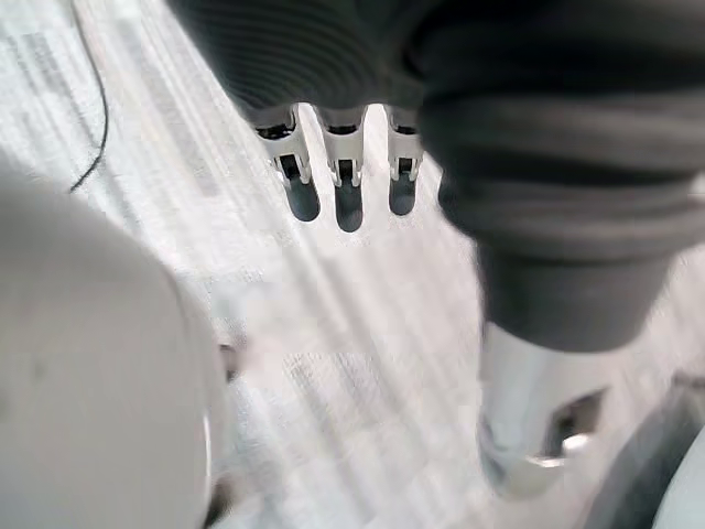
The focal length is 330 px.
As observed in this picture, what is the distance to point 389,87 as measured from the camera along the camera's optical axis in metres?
0.060

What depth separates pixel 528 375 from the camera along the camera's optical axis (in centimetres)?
8.7

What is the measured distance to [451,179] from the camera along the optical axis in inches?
2.43

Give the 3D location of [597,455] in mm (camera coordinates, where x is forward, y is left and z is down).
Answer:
(785, -560, 430)

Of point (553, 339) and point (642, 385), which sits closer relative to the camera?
point (553, 339)

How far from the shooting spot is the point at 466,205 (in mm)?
62

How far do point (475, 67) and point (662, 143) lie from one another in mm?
27

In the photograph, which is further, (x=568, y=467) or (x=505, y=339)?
(x=568, y=467)

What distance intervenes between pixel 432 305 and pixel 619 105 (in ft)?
1.983

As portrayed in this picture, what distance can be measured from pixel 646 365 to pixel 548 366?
3.631ft

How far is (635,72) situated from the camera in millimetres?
39

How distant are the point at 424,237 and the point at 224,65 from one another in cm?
60.8

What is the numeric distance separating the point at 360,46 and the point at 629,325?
0.071 m

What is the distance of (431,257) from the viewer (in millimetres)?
651

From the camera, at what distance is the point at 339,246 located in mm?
582

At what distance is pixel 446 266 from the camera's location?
662mm

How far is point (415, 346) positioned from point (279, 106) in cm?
56.6

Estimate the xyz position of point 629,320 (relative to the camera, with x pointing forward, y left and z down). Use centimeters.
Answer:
(6.3, -5.1, 0.9)

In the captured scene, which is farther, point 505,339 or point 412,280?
point 412,280

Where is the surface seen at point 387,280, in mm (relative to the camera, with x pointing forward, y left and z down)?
(605, -46, 10)

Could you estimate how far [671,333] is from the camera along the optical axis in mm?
961

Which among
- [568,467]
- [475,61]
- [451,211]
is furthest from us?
[568,467]

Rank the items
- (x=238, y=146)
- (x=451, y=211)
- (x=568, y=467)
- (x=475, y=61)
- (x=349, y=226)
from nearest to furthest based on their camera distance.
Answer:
(x=475, y=61)
(x=451, y=211)
(x=349, y=226)
(x=238, y=146)
(x=568, y=467)
